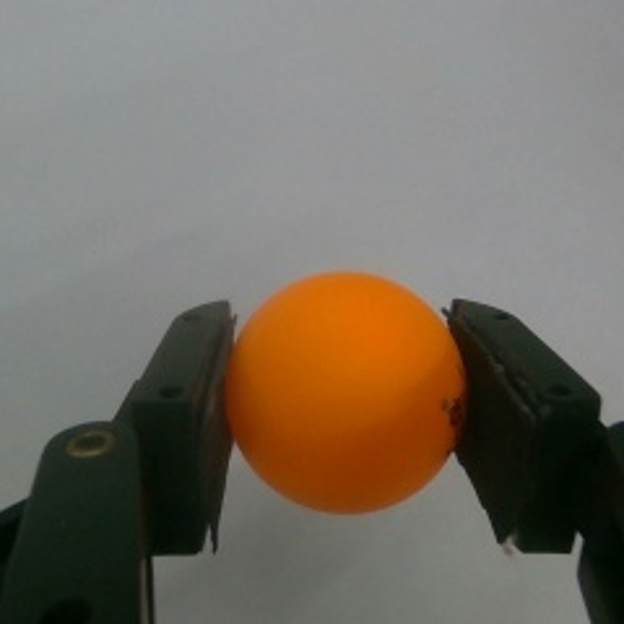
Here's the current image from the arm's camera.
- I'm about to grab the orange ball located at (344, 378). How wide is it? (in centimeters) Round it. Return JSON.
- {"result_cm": 4}
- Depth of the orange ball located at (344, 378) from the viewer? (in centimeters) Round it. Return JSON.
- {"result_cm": 8}
